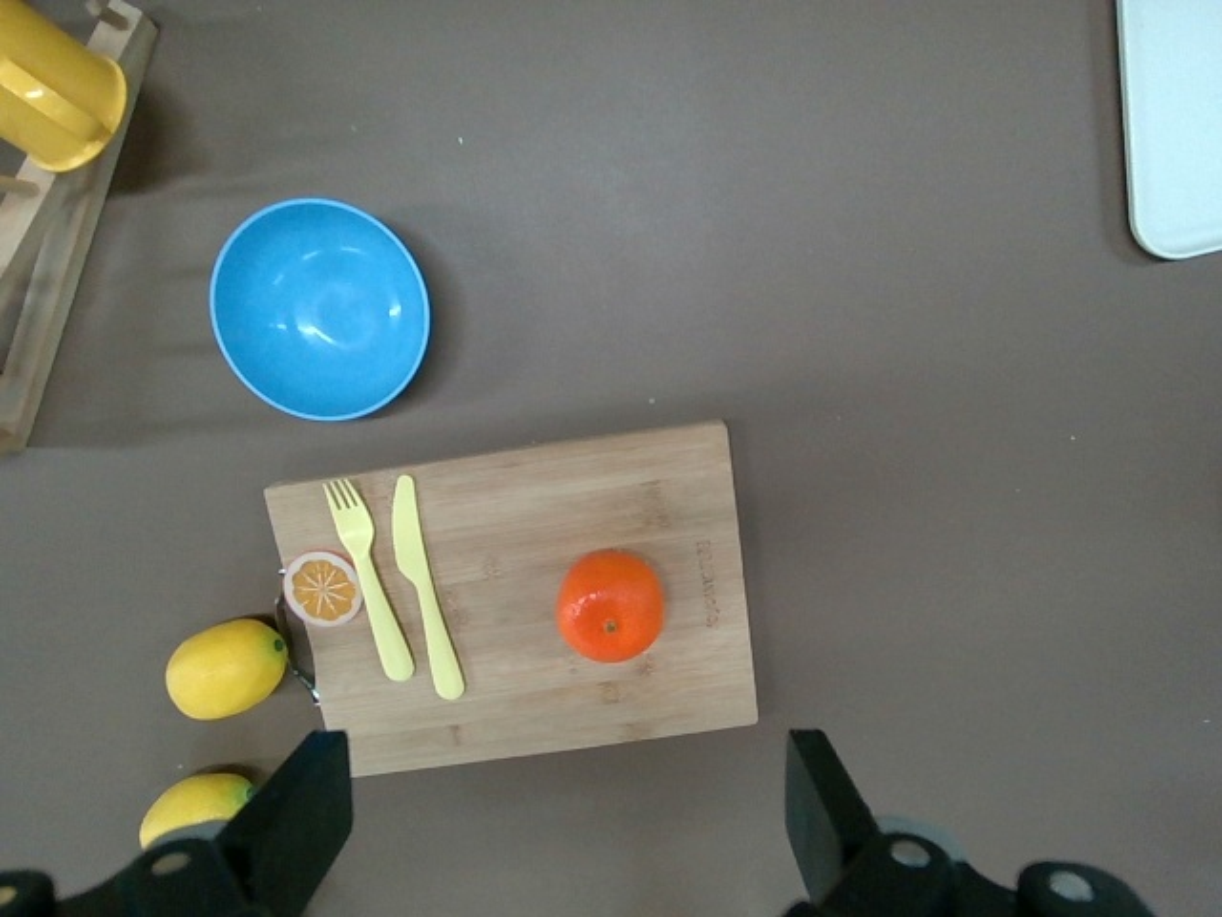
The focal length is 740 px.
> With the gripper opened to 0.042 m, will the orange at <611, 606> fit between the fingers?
No.
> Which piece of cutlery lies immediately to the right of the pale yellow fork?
A pale yellow knife
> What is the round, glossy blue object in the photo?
A bowl
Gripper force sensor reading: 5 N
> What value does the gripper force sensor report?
The gripper force sensor reports 5 N.
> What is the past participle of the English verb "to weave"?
Woven
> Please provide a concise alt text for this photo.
A blue bowl, toy fruit and a wooden cutting board with pale yellow cutlery are arranged on a grey surface.
